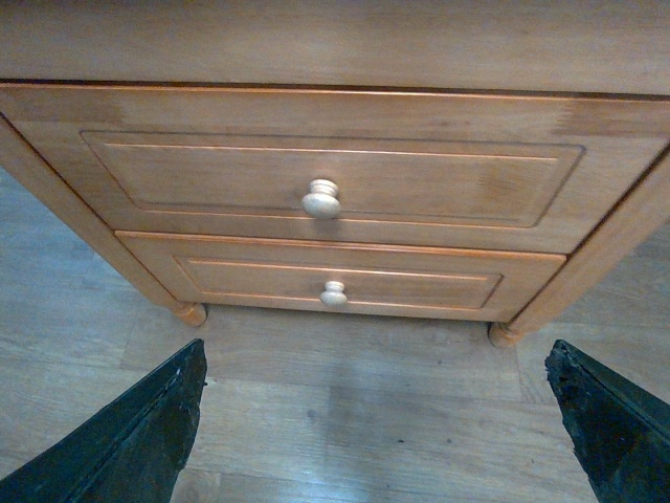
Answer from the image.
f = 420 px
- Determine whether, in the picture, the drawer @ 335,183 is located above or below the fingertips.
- Above.
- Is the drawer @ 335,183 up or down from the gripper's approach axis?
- Down.
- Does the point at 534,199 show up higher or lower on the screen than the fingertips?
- Higher.
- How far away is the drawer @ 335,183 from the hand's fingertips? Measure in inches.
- Around 7.0 inches.
